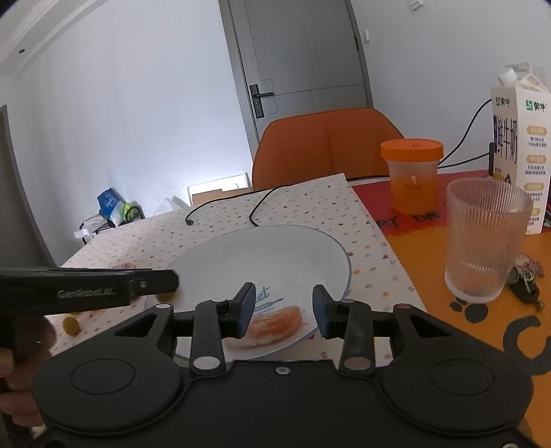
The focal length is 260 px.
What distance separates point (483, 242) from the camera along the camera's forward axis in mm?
161

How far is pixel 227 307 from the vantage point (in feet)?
0.33

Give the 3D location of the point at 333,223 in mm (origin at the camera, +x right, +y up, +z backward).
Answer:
(77, 7, -391)

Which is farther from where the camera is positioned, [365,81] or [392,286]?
[365,81]

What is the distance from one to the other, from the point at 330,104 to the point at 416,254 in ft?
5.16

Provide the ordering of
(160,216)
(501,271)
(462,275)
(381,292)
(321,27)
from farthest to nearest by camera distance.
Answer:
1. (321,27)
2. (160,216)
3. (381,292)
4. (462,275)
5. (501,271)

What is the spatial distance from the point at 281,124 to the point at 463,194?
2.107ft

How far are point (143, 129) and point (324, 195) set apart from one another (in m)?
1.75

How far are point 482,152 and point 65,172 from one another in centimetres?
295.0

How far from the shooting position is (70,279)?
0.08 m

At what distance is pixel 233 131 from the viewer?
167.7 cm

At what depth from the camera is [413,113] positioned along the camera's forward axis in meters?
1.07

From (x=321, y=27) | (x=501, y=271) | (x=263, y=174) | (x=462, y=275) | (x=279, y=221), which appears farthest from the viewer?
(x=321, y=27)

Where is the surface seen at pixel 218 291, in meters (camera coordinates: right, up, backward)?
(-0.073, -0.072, -0.280)

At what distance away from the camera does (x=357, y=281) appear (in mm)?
255

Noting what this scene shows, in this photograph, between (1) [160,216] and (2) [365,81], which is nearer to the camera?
(1) [160,216]

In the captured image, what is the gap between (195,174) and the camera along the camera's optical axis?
5.911 feet

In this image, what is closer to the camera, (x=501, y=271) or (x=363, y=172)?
(x=501, y=271)

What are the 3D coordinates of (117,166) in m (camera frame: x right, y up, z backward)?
(-1.366, 0.509, -1.753)

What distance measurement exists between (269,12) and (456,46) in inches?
51.84

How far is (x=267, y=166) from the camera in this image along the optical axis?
727mm

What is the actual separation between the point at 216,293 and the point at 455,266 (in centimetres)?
25.2

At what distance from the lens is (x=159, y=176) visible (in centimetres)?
180.6
